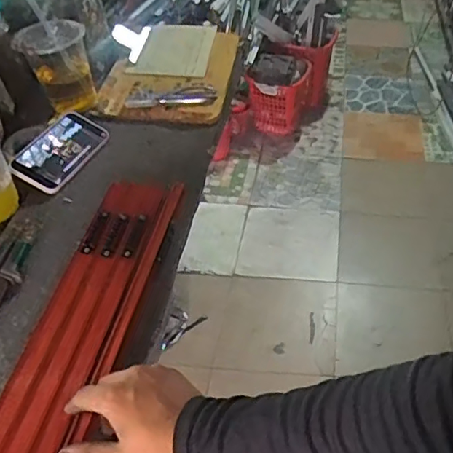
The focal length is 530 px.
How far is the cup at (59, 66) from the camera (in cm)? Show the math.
Edges: (45, 21), (62, 113)
Real size across the line of sight ≈ 16.5 cm
Size in the image = √((62 − 45)² + (113 − 21)²) = 94 px
Distance = focal length × real size / size in the image = 530 × 16.5 / 94 = 93.0 cm
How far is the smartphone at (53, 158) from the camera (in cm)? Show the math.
Edges: (26, 182), (91, 120)
Real size across the line of sight ≈ 14.6 cm
Size in the image = √((91 − 26)² + (182 − 120)²) = 90 px
Distance = focal length × real size / size in the image = 530 × 14.6 / 90 = 86.0 cm
